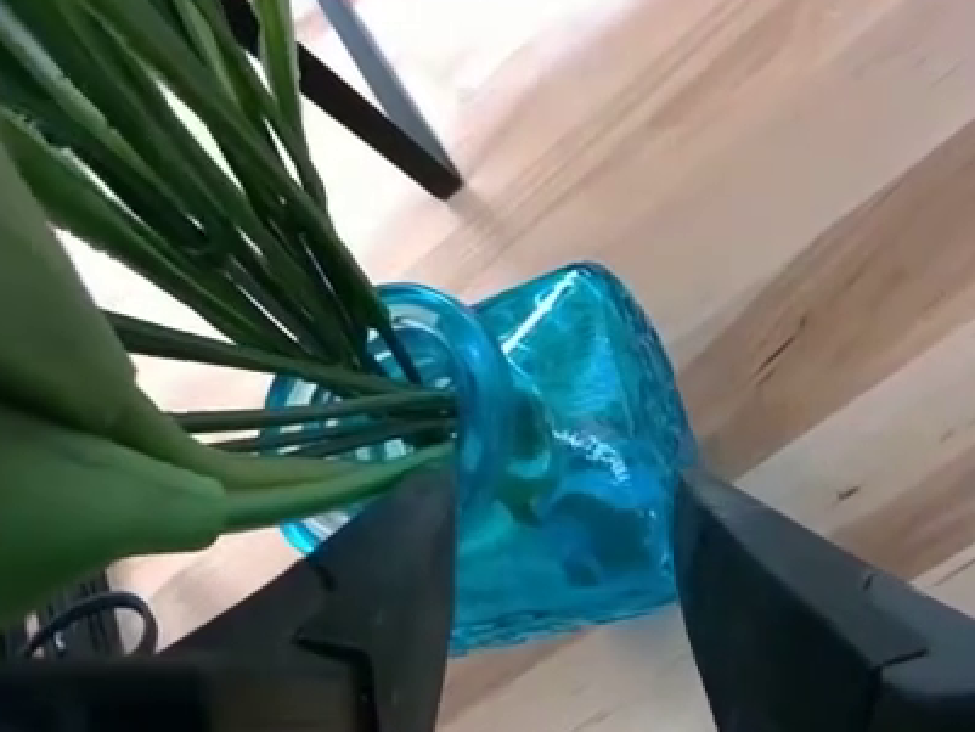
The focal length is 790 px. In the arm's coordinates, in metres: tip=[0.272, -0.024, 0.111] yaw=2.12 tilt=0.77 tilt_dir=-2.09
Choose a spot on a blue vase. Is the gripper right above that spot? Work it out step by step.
Blue vase: pixel (577, 448)
Where the gripper would land: (655, 534)
Offset right in the picture ≈ -0.011 m
Offset up in the picture ≈ 0.015 m
Picture right, in the arm's axes = (cos(yaw), sin(yaw)) = (cos(2.12), sin(2.12)) = (-0.522, 0.853)
Picture up, in the arm's axes = (-sin(yaw), cos(yaw)) = (-0.853, -0.522)
Move = offset right × picture right + offset up × picture up = -0.011 × (-0.522, 0.853) + 0.015 × (-0.853, -0.522) = (-0.007, -0.017) m
Goal = tip + move = (0.272, -0.024) + (-0.007, -0.017) = (0.265, -0.041) m
Distance to move = √((-0.007)² + (-0.017)²) = 0.018 m
Lined up (within 0.02 m)? 0.018 < 0.02, so yes
